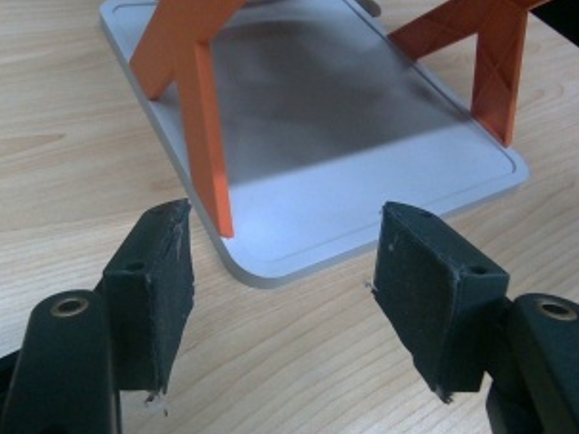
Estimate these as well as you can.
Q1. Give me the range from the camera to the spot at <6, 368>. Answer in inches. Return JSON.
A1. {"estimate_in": 2.5}

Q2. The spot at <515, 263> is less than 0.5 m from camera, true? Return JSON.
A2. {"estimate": true}

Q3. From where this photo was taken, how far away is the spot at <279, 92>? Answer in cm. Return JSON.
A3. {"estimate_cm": 29.7}

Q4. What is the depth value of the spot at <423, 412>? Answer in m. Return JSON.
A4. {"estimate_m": 0.197}

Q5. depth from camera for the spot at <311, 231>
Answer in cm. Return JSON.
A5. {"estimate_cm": 23.1}

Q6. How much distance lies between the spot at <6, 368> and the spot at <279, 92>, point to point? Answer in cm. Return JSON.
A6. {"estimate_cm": 26.3}

